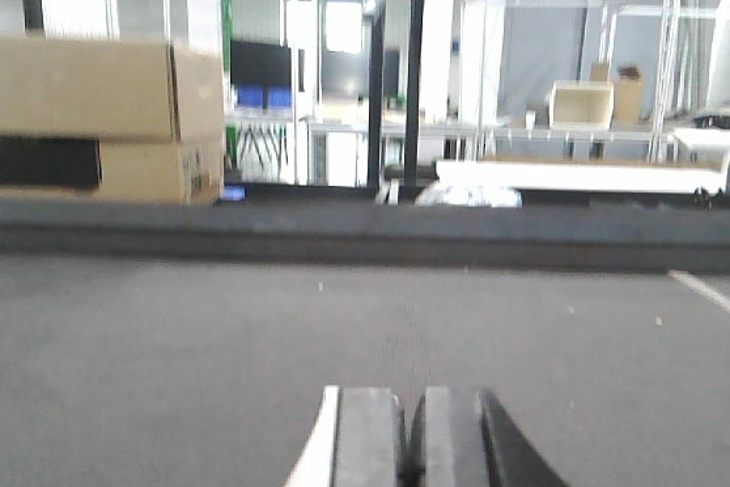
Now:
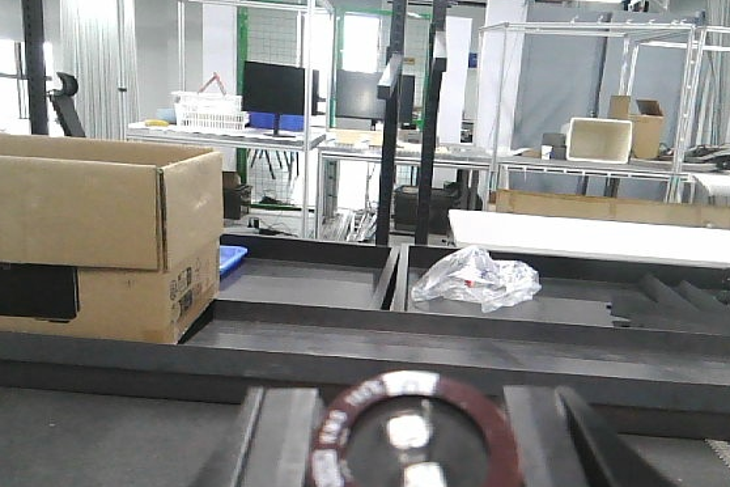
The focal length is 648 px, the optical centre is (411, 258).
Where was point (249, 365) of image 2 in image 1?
[258, 221]
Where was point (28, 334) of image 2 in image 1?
[57, 198]
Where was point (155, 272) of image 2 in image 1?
[168, 144]
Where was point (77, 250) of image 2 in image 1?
[99, 120]
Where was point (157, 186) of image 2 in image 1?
[168, 59]
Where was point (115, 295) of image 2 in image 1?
[134, 164]
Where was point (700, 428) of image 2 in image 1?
[662, 261]
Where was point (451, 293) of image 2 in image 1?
hidden
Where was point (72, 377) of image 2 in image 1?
[99, 238]
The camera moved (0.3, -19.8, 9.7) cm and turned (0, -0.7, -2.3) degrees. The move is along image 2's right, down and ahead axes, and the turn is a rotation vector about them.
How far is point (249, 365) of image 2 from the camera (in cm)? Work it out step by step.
Same point in image 1: (258, 221)
Lens distortion: small
Corrected for the turn = (258, 221) rotated by (0, 0.7, 2.3) degrees = (268, 215)
Parallax in y = 215 - 365 = -150 px
Pixels from centre = 215 - 258 = -43 px
Depth = (focal length × move down - pixels from centre × move ahead) / parallax = (648 × (-19.8) - (-43) × 9.7) / (-150) = (-12830.4 - (-417.1)) / (-150) = -12413.3 / (-150) = 82.8 cm
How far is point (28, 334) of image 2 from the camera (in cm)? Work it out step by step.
Same point in image 1: (57, 198)
Lens distortion: small
Corrected for the turn = (57, 198) rotated by (0, 0.7, 2.3) degrees = (70, 184)
Parallax in y = 184 - 334 = -150 px
Pixels from centre = 184 - 258 = -74 px
Depth = (focal length × move down - pixels from centre × move ahead) / parallax = (648 × (-19.8) - (-74) × 9.7) / (-150) = (-12830.4 - (-717.8)) / (-150) = -12112.6 / (-150) = 80.8 cm
